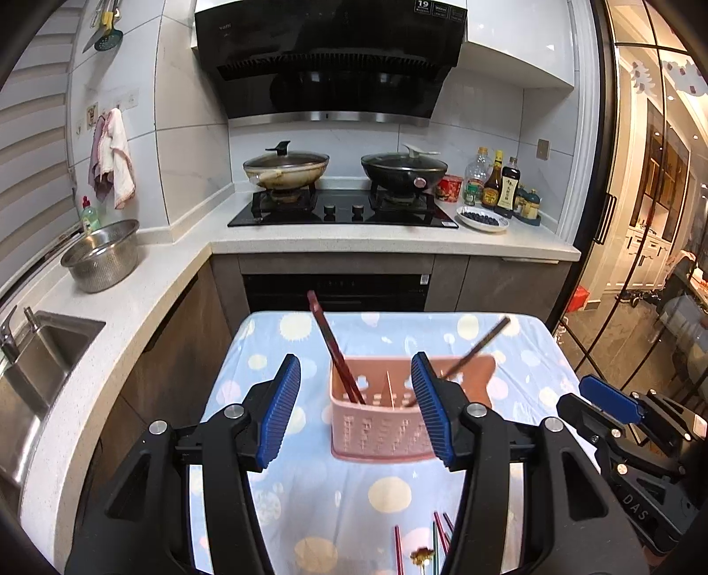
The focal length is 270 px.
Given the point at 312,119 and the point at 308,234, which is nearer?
the point at 308,234

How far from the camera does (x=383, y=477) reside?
0.283 metres

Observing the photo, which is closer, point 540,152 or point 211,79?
point 211,79

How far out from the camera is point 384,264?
798 millimetres

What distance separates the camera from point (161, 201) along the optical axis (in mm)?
632

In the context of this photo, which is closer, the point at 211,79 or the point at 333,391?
the point at 333,391

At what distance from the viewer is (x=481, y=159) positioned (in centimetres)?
108.2

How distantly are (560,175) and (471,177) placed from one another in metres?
0.441

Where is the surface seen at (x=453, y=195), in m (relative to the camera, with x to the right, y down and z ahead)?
(0.435, -0.401, 1.097)

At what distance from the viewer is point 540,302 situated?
926mm

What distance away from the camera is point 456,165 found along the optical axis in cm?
116.6

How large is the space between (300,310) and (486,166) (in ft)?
3.416

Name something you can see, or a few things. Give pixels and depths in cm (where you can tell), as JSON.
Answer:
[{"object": "dark chopstick", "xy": [475, 351]}, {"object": "white counter", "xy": [133, 301], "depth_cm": 45.6}, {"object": "glass door", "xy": [642, 266]}, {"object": "steel colander", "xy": [104, 257]}, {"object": "pink slotted utensil basket", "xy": [381, 425], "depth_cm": 24.4}, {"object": "blue spotted cloth", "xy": [390, 491], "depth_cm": 26.6}]

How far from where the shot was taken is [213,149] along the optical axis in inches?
35.77

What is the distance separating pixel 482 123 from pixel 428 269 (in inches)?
34.34

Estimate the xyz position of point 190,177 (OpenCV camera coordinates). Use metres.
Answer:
(-0.569, -0.380, 0.767)

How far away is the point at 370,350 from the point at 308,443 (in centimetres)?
20.4

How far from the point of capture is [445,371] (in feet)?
0.933
